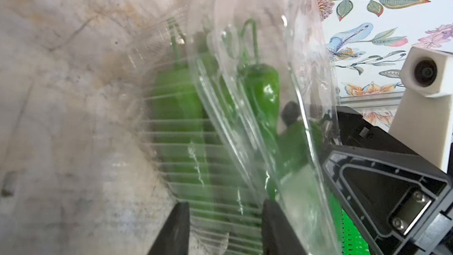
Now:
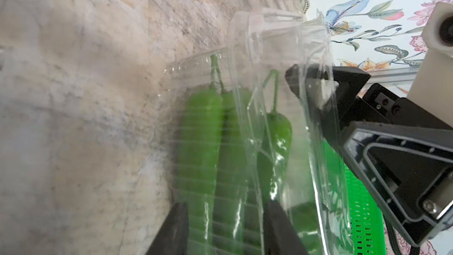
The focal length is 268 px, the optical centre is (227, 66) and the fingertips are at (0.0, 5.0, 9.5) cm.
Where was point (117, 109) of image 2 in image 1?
[127, 201]
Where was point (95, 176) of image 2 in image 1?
out of view
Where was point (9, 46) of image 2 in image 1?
[22, 168]
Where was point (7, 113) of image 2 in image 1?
[18, 241]
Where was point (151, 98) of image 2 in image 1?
[160, 178]
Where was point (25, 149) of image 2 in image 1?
out of view
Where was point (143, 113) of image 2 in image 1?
[152, 197]
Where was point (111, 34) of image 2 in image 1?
[121, 123]
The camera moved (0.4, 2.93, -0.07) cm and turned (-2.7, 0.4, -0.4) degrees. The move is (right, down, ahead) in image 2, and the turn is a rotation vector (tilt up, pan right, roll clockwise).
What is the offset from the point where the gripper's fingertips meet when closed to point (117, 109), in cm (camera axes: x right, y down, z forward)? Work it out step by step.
Same point in image 1: (127, 201)
Lens distortion: small
Without the rotation = (127, 201) rotated by (2.7, -0.4, 0.4) degrees = (126, 185)
Shift in y = 185 - 109 = 76 px
Pixels from centre = 185 - 66 = 119 px
Depth = (focal length × move down - pixels from centre × move ahead) / shift = (268 × 2.93 - 119 × (-0.07)) / 76 = (785.24 - (-8.33)) / 76 = 793.57 / 76 = 10.4 cm
Right of the camera = (x - centre x) × depth / focal length = (117 - 227) × 10.4 / 268 = -4.3 cm
Down from the camera = (y - centre y) × depth / focal length = (109 - 66) × 10.4 / 268 = 1.7 cm
From the fingertips = (right, down, depth) - fingertips = (-4.3, 1.7, 10.4) - (0.0, 5.0, 9.5) = (-4.3, -3.3, 0.9) cm
Between the fingers? no
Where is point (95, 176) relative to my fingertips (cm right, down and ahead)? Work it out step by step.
Same point in image 1: out of view, so can't triangulate
Estimated depth ≈ 10.0 cm
Right of the camera ≈ -4.9 cm
Down from the camera ≈ 3.8 cm
From the fingertips = (right, down, depth) - fingertips = (-4.9, 3.8, 10.0) - (0.0, 5.0, 9.5) = (-4.9, -1.2, 0.5) cm
Between the fingers? maybe
